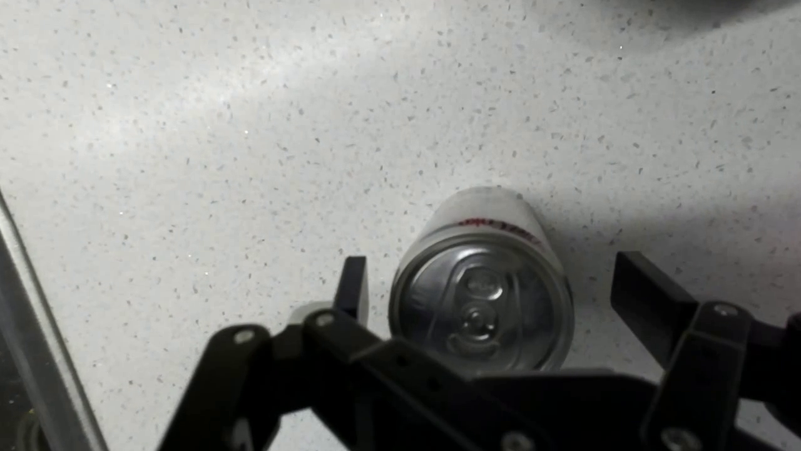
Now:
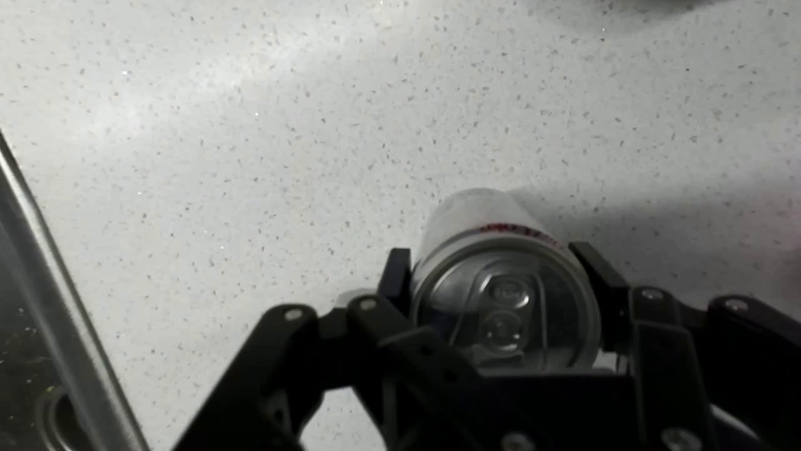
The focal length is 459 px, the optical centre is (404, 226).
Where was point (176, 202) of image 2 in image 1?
[160, 224]
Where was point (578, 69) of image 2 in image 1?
[593, 89]
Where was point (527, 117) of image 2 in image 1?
[536, 140]
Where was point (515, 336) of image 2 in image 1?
moved
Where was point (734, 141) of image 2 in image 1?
[766, 170]
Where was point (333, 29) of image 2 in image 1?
[329, 43]
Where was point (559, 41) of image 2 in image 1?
[572, 59]
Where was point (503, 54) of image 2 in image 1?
[511, 72]
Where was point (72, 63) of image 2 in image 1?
[55, 75]
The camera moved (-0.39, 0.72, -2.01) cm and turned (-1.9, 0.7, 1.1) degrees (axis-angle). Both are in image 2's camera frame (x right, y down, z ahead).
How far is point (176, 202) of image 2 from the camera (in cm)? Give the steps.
Same point in image 1: (160, 224)
Lens distortion: small
With the camera's turn undone = (160, 224) rotated by (1.9, -0.7, -1.1) degrees = (152, 213)
Disparity in x = 152 - 176 = -24 px
Pixels from centre = 152 - 404 = -252 px
Depth = (focal length × move right - pixels from centre × move ahead) / disparity = (459 × (-0.39) - (-252) × (-2.01)) / (-24) = (-179.01 - 506.52) / (-24) = -685.53 / (-24) = 28.6 cm
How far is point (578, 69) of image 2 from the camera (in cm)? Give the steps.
Same point in image 1: (593, 89)
Lens distortion: small
With the camera's turn undone = (593, 89) rotated by (1.9, -0.7, -1.1) degrees = (586, 69)
Disparity in x = 586 - 578 = 8 px, too small to triangulate
Depth ≈ 23.3 cm
